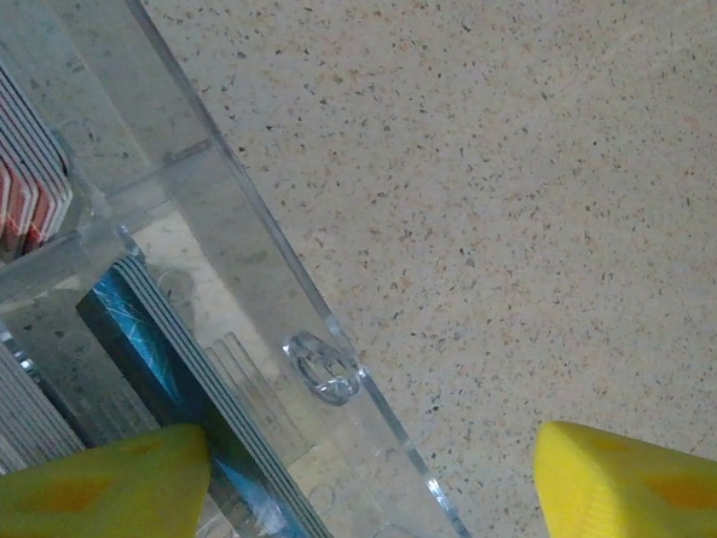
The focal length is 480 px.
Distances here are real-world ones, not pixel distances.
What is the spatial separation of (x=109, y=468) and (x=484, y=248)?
18.9 centimetres

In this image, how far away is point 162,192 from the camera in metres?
0.165

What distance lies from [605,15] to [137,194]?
287 millimetres

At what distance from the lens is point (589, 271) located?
0.260 meters

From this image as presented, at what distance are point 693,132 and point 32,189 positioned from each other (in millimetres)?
376

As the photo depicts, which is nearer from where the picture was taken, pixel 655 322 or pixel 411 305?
pixel 411 305

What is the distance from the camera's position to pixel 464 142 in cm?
22.8

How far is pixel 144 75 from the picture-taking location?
167mm

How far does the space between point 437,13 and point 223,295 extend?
0.553ft

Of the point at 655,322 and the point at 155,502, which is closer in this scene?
the point at 155,502

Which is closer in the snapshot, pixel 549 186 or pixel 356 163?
pixel 356 163

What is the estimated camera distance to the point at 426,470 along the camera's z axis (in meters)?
0.204

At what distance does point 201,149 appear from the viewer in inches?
6.82

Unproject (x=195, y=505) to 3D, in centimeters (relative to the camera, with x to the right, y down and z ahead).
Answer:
(-3.1, 4.5, 8.9)

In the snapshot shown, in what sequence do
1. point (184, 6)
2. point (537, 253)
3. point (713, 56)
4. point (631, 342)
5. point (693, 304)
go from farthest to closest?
point (713, 56) → point (693, 304) → point (631, 342) → point (537, 253) → point (184, 6)

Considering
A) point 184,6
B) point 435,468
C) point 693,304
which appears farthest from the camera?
point 693,304

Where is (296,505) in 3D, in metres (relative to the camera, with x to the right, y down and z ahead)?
(-0.012, 0.047, 0.094)

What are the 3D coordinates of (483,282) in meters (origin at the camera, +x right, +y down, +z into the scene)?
(0.060, 0.006, 0.227)

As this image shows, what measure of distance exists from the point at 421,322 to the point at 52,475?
6.19 inches

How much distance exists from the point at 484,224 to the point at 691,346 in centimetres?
18.0

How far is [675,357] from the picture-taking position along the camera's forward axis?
28.8 cm

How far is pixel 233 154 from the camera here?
179 millimetres

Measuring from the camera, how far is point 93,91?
159mm
